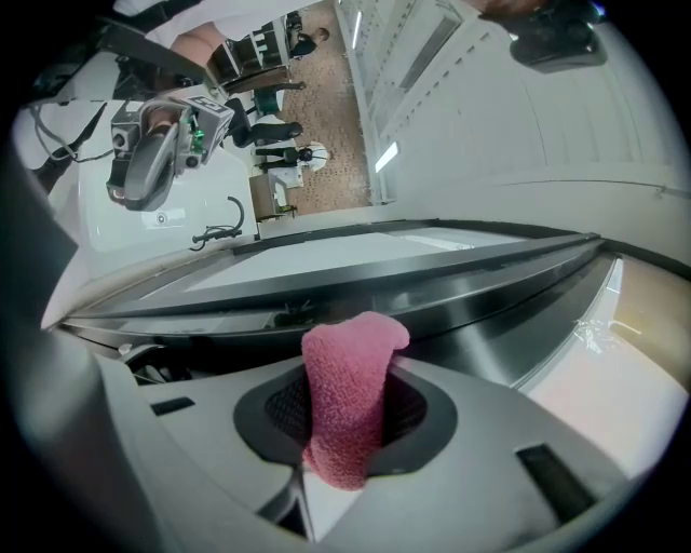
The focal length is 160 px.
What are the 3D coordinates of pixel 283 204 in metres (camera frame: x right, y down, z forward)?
(-0.805, -0.827, 1.927)

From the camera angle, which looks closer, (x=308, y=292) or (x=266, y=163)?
(x=308, y=292)

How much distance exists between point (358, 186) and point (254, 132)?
265.4 centimetres

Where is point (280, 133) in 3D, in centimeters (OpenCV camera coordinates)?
(-73.9, -151.4, 143.1)

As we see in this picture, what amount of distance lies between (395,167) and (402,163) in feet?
0.914

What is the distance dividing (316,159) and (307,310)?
4.015 metres

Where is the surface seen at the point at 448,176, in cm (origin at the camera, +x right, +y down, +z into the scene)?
(117.6, -107.5, 156.2)

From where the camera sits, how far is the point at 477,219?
4.027 ft

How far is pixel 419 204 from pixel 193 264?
274.7cm

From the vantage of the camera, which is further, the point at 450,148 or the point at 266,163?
the point at 266,163

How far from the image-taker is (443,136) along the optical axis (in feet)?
4.832

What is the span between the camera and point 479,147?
105.1 centimetres

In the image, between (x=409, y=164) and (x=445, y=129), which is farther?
(x=409, y=164)

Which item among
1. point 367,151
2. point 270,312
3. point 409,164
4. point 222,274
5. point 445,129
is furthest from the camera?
point 367,151

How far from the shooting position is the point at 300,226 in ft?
8.314

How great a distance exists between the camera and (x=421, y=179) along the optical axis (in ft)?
6.870

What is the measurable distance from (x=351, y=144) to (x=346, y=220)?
7.319 ft

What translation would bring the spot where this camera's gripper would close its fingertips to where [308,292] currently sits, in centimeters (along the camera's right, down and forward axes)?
(-3.2, -3.0, 5.5)

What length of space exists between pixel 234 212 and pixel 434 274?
1650mm

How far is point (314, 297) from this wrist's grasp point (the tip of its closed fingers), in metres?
0.066

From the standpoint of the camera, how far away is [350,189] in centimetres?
357.6

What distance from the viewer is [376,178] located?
3.390m

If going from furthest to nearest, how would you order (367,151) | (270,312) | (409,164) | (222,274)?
(367,151)
(409,164)
(222,274)
(270,312)

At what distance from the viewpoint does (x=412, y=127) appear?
1.978 m

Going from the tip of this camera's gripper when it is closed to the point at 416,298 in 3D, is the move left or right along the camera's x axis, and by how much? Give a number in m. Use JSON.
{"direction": "right", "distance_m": 0.074}

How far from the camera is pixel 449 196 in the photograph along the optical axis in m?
1.586
